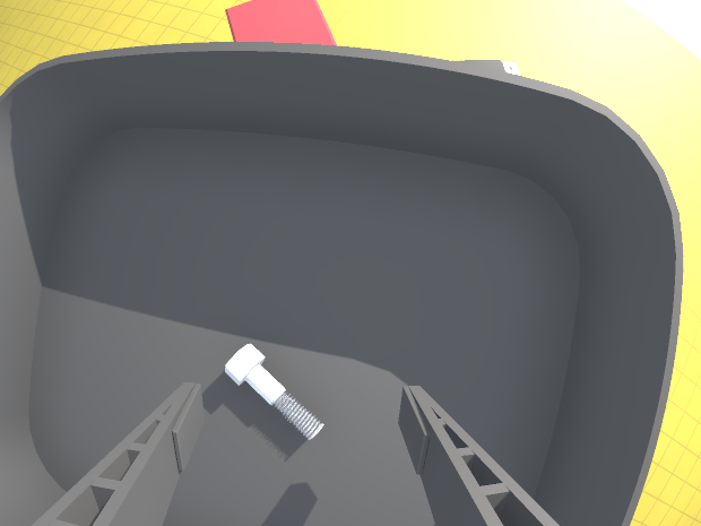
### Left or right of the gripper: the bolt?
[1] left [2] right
[1]

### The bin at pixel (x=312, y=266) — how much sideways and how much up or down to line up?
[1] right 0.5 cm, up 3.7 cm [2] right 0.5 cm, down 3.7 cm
[1]

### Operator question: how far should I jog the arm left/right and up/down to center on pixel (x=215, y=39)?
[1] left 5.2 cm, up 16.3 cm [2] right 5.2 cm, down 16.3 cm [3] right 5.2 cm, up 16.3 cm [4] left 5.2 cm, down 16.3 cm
[1]

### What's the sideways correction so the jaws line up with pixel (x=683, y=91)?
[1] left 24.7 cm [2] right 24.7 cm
[2]

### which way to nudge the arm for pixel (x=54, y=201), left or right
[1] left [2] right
[1]

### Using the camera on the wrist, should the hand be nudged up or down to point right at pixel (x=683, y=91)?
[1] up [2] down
[1]

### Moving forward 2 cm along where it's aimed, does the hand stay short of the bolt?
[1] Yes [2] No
[1]

